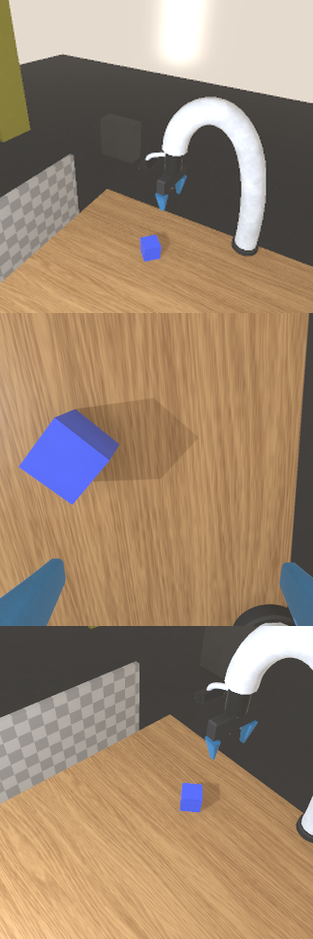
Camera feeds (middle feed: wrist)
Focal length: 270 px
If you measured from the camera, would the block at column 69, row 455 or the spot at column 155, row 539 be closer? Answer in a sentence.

Of the block at column 69, row 455 and the spot at column 155, row 539, the one in front from the camera's view is the block at column 69, row 455.

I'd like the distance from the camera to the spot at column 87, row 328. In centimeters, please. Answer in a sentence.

In camera coordinates, the spot at column 87, row 328 has a depth of 24.8 centimeters.

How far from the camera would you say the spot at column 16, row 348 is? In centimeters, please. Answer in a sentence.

Measured from the camera, the spot at column 16, row 348 is 25.6 centimeters away.

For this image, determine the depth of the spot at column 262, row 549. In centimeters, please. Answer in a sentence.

Looking through the camera, the spot at column 262, row 549 is about 32.1 centimeters away.

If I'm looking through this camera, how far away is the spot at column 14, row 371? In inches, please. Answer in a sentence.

The spot at column 14, row 371 lies at roughly 10.3 inches from the camera.

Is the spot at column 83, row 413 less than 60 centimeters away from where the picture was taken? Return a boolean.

True

